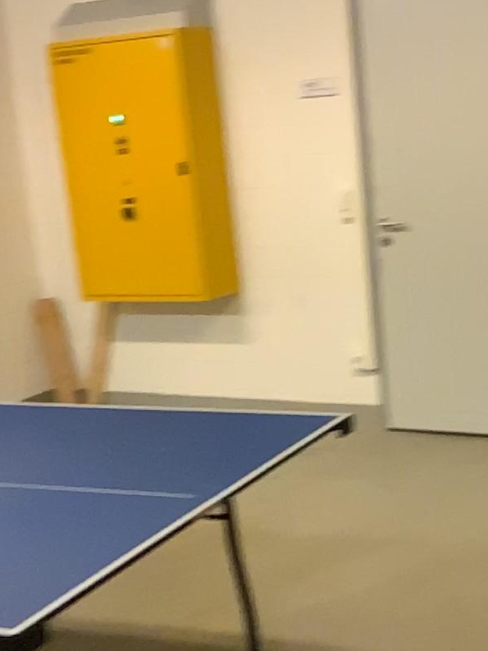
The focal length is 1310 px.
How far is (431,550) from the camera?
4596 millimetres

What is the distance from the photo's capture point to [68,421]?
152 inches

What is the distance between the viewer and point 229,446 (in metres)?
3.38

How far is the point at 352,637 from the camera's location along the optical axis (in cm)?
394

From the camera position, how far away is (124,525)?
9.26 feet

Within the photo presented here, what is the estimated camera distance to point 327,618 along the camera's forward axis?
4.10 metres

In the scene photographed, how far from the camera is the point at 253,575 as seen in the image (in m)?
4.59
